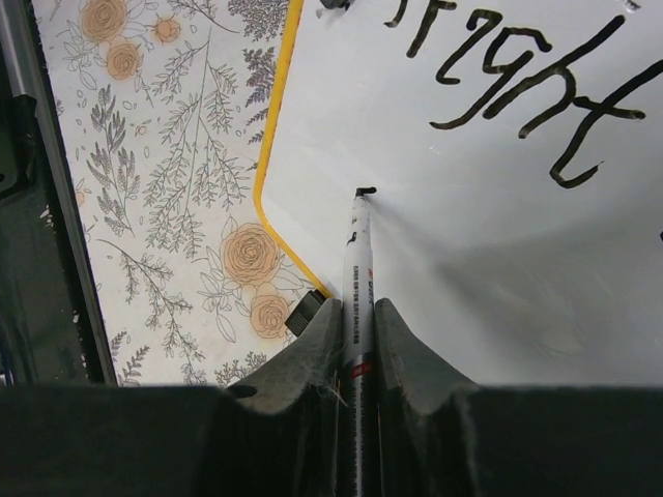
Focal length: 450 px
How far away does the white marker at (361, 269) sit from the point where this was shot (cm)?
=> 14.5 cm
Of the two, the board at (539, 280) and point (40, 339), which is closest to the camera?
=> the board at (539, 280)
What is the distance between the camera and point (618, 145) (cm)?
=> 10.5 cm
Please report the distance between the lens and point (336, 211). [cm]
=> 20.2 cm
